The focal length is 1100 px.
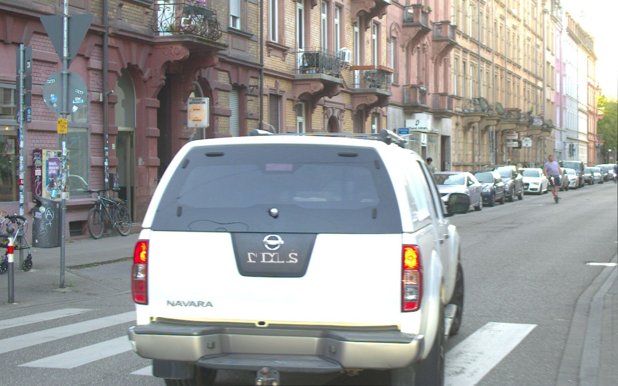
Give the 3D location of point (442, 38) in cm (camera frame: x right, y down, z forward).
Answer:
(675, -741, 5475)

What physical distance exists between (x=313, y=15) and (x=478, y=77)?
28183 millimetres

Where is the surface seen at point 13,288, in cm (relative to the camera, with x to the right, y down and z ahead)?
(-393, 132, 1478)

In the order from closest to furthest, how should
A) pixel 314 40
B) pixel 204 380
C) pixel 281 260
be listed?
1. pixel 281 260
2. pixel 204 380
3. pixel 314 40

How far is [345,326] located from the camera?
6.17 meters

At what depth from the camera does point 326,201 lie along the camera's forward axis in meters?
6.21

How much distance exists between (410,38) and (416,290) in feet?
142

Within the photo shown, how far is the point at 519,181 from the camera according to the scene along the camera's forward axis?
4856cm

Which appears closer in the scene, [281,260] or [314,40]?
[281,260]

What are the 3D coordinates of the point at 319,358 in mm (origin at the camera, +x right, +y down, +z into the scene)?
(71, 931, 6102)

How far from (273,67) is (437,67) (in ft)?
74.1

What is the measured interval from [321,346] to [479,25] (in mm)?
60746

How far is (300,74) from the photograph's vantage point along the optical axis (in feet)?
115

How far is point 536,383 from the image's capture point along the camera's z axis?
8.09 metres

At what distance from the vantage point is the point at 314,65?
37079 millimetres

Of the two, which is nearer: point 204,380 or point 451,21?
point 204,380

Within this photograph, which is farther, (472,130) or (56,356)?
(472,130)

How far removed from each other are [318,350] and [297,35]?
97.9 feet

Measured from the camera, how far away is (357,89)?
134ft

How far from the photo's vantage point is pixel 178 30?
2610 centimetres

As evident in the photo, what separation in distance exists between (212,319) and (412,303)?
114 centimetres

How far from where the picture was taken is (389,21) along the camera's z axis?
45.5 m

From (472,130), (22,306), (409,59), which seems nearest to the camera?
(22,306)
